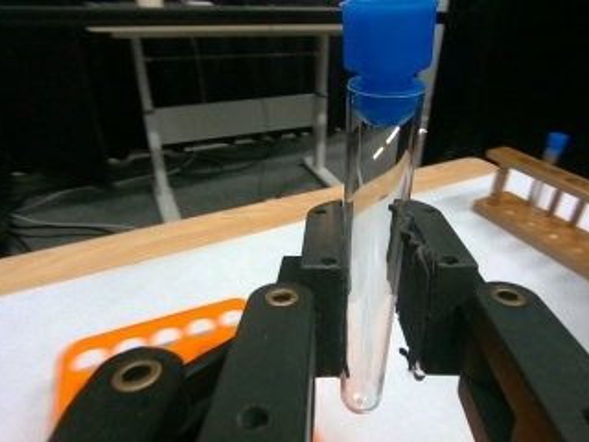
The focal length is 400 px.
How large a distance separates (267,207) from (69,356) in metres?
0.331

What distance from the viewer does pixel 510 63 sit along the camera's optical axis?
1157 millimetres

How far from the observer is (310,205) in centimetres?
56.4

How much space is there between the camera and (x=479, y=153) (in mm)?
1352

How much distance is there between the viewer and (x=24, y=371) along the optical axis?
1.022 feet

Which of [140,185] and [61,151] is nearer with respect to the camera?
[61,151]

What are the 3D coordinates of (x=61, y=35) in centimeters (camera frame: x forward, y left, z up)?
(136.3, 74.7, 59.8)

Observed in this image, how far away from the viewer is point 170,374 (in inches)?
2.33

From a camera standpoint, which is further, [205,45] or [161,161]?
[205,45]

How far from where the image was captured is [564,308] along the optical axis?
13.96 inches

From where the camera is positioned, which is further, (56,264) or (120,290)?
(56,264)

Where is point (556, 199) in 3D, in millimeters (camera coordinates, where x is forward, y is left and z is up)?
(459, -321, 26)

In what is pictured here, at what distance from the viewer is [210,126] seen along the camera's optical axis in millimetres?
1770

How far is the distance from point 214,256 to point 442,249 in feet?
1.210

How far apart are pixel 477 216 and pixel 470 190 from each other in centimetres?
7.7

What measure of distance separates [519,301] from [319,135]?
6.330ft

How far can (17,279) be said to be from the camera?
430mm
